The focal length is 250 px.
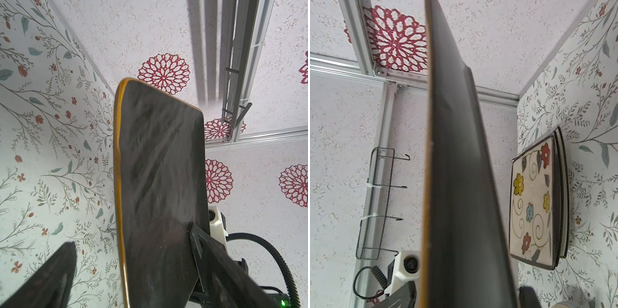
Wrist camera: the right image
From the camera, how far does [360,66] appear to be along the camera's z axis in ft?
2.208

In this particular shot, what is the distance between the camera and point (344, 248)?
619mm

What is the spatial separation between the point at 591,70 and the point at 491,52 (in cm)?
28.4

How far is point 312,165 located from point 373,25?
13.28 inches

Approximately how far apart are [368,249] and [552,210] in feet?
1.421

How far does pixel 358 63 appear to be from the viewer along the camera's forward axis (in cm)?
70.7

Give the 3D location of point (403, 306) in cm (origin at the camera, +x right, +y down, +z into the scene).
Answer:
(-4.8, 11.9, 21.5)

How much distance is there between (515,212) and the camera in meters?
0.567

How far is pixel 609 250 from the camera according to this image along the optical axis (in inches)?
12.22

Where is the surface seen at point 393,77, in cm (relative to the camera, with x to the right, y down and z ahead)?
(-18.4, -19.4, 72.2)

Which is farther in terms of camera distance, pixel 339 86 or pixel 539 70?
pixel 339 86

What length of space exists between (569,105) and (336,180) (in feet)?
1.843

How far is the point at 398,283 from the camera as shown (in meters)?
0.308

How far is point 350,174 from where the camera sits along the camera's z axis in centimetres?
66.4

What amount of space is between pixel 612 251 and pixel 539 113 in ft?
1.120

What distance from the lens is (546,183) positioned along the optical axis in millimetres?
435

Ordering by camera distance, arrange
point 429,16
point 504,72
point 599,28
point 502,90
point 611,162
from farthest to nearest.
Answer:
point 502,90 > point 504,72 > point 599,28 > point 611,162 > point 429,16

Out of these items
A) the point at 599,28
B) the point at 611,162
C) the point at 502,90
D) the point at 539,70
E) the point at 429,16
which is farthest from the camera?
the point at 502,90

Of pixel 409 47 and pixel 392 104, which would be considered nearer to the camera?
pixel 409 47

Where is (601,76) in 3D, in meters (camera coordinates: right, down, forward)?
(0.217, -0.114, 0.365)

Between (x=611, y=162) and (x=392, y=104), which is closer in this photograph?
(x=611, y=162)

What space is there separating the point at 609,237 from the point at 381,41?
0.612 m

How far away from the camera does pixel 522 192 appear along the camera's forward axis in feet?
1.793
